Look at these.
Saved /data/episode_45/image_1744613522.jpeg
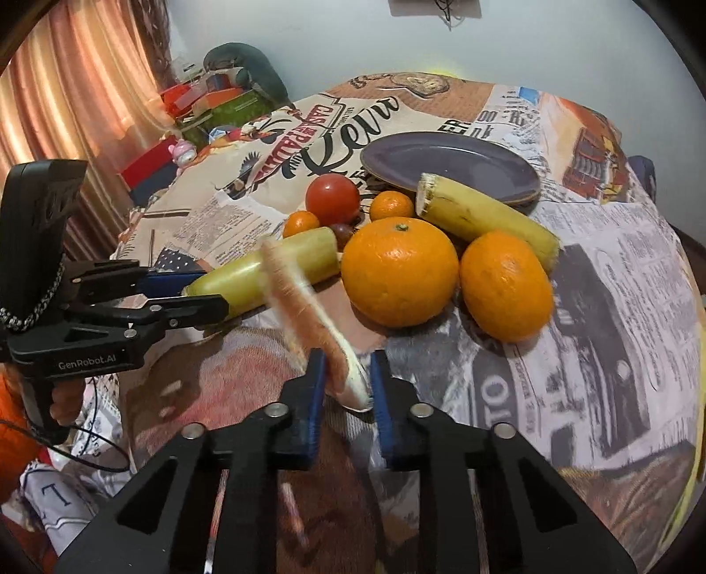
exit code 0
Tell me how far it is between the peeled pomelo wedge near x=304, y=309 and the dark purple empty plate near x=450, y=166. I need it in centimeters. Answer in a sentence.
The vector from the peeled pomelo wedge near x=304, y=309 to the dark purple empty plate near x=450, y=166 has a length of 24.0cm.
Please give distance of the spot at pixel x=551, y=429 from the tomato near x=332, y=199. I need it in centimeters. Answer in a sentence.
As the crow flies, the spot at pixel x=551, y=429 to the tomato near x=332, y=199 is 21.9cm.
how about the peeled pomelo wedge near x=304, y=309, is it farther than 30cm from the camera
no
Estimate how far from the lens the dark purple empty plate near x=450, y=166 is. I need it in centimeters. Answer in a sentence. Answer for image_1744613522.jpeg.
By my estimate, the dark purple empty plate near x=450, y=166 is 26.2cm from the camera.
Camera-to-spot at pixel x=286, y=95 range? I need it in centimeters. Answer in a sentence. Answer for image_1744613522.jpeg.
The spot at pixel x=286, y=95 is at a depth of 128.5cm.
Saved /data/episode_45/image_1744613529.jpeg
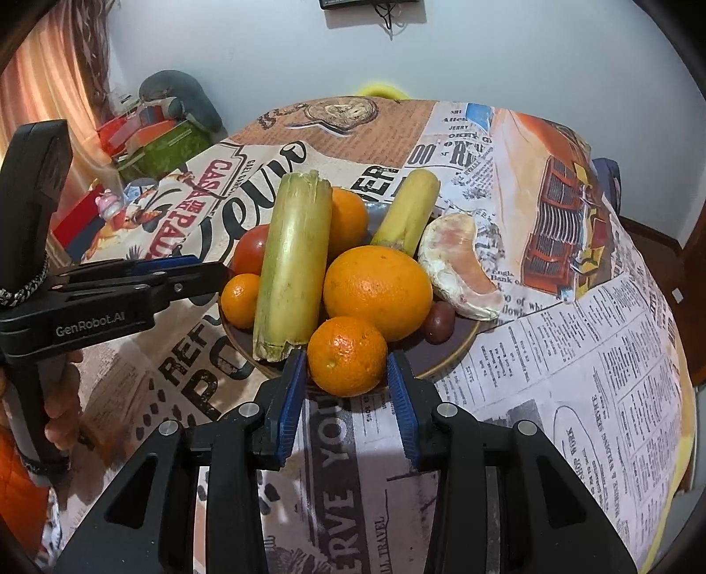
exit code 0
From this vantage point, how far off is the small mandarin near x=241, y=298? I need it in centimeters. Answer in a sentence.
The small mandarin near x=241, y=298 has a depth from the camera of 15.2cm.
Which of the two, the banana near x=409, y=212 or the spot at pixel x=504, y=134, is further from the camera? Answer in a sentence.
Between the banana near x=409, y=212 and the spot at pixel x=504, y=134, the object deeper in the scene is the spot at pixel x=504, y=134.
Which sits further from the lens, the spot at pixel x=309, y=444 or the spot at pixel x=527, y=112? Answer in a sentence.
Measured from the camera, the farther of the spot at pixel x=527, y=112 and the spot at pixel x=309, y=444 is the spot at pixel x=527, y=112.
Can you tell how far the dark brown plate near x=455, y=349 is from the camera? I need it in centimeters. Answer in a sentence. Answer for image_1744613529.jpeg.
The camera depth at the dark brown plate near x=455, y=349 is 14.0cm.
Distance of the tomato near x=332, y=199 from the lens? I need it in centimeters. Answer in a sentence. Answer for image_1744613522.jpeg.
In camera coordinates, the tomato near x=332, y=199 has a depth of 20.9cm.
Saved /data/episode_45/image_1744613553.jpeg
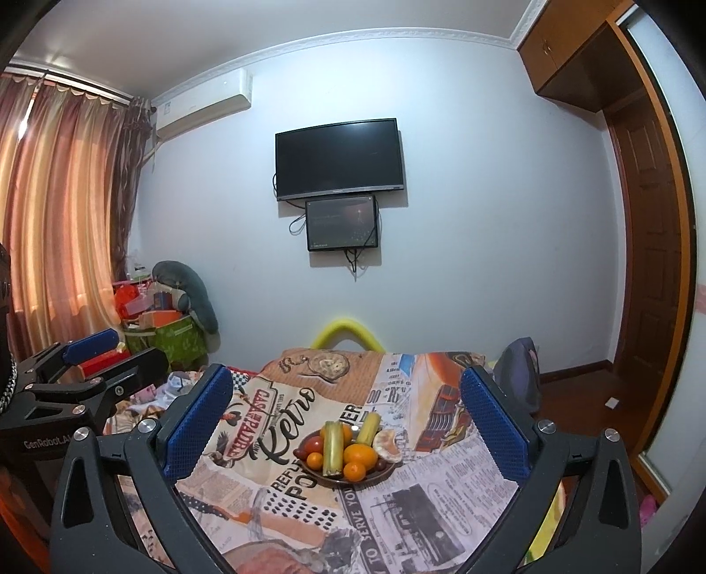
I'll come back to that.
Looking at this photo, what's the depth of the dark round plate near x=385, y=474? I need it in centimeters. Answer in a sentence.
The dark round plate near x=385, y=474 sits 40.5cm from the camera.
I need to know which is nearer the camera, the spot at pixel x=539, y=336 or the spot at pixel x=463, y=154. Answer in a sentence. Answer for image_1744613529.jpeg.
Looking at the spot at pixel x=539, y=336 and the spot at pixel x=463, y=154, the camera sits closer to the spot at pixel x=539, y=336.
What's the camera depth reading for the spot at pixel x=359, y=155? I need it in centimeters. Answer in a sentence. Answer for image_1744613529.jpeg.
The spot at pixel x=359, y=155 lies at roughly 34.5cm from the camera.
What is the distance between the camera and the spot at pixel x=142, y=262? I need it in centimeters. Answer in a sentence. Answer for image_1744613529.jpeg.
The distance from the camera to the spot at pixel x=142, y=262 is 15.1cm.
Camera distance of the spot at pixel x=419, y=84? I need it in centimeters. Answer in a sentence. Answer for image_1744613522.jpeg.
The spot at pixel x=419, y=84 appears at a camera distance of 43.8cm.
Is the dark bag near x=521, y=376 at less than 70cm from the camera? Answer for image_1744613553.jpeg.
no
